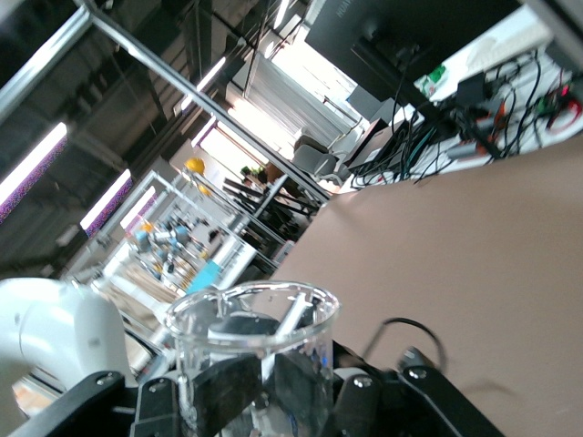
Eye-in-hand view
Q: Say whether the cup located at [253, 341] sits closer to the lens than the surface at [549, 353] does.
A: Yes
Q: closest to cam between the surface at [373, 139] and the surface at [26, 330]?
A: The surface at [26, 330]
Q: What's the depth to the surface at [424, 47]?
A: Roughly 82.4 centimetres
